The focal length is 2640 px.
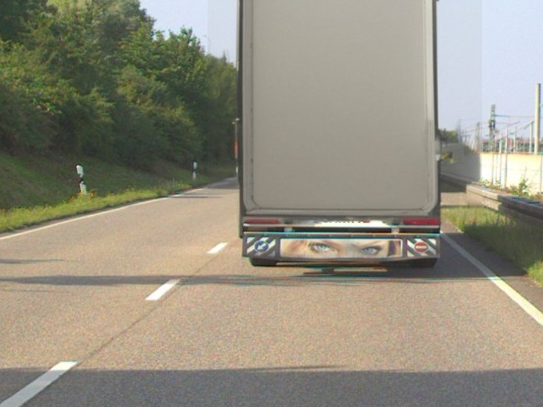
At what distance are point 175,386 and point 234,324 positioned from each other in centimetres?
623

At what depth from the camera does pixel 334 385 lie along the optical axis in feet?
56.5

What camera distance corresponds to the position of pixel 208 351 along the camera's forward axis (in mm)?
19999

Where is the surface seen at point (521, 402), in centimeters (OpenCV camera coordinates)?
(152, 121, 1607)

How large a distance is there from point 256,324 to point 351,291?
500 cm

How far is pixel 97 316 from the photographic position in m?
24.0

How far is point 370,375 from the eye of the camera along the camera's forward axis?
17.9m

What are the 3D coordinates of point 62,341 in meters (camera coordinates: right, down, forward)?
(-1.63, 1.07, 20.73)

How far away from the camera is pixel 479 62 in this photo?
2986 centimetres

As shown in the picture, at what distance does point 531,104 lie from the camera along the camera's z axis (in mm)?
30115

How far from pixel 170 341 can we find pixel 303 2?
991cm

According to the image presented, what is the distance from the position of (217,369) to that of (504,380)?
2.09 meters

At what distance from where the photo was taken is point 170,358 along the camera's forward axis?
19175 mm

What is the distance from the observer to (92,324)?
2303 cm

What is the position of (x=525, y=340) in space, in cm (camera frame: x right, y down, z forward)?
(206, 110, 2137)

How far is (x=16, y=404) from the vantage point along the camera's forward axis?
1561cm
